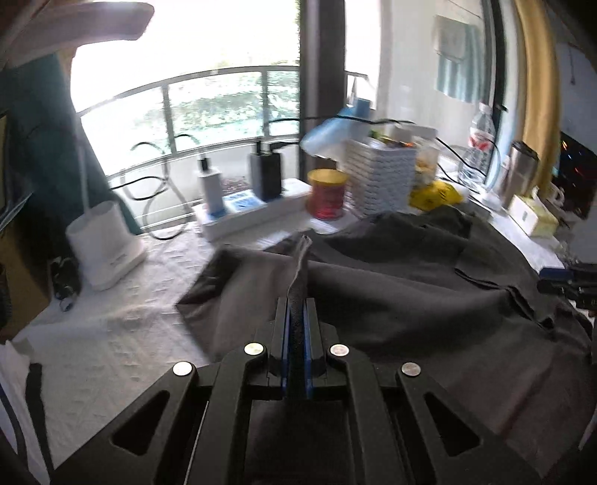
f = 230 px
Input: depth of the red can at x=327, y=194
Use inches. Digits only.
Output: 12
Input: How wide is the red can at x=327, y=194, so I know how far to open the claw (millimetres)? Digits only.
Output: 49
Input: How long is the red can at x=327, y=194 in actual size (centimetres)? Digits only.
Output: 8
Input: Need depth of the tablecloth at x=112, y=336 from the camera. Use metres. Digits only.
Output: 0.16
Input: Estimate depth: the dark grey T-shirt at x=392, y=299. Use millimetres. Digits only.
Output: 182
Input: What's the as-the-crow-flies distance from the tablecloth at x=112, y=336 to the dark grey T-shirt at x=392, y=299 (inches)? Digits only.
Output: 11
